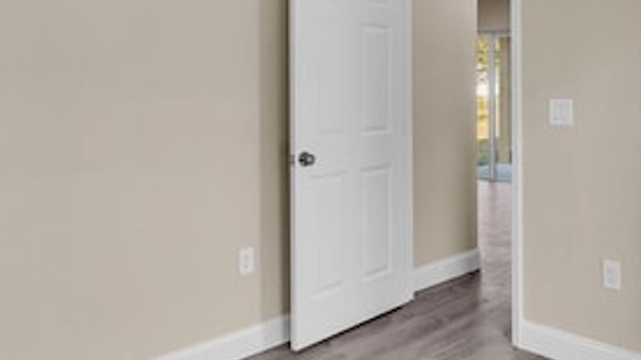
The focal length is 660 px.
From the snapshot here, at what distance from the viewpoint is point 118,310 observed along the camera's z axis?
2.99 metres

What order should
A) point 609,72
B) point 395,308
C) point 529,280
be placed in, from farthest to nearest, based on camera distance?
point 395,308, point 529,280, point 609,72

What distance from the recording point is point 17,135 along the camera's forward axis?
2.65 metres

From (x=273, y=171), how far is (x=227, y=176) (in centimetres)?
26

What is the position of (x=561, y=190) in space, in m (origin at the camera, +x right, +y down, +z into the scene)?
(1.14, 0.05, 2.98)

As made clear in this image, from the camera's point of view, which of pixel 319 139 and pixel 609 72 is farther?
pixel 319 139

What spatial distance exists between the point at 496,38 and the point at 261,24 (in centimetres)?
551

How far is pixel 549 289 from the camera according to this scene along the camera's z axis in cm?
309

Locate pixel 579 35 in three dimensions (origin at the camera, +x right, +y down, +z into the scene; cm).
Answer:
(118, -65, 279)

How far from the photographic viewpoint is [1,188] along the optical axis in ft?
8.69

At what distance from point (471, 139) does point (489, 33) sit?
403 centimetres

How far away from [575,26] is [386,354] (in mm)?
1804

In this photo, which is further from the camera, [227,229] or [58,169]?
[227,229]

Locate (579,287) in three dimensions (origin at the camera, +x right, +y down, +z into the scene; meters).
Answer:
(1.20, 0.50, 2.96)

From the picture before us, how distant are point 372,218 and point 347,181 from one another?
11.7 inches

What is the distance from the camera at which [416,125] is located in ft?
13.4

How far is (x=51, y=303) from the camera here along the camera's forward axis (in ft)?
9.26

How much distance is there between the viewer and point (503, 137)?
8532mm

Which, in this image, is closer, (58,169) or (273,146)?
(58,169)

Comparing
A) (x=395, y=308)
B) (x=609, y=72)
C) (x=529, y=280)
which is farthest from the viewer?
(x=395, y=308)

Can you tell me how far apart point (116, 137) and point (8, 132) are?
395 mm

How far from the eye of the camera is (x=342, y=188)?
11.5 ft

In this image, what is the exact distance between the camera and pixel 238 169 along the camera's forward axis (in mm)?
3281
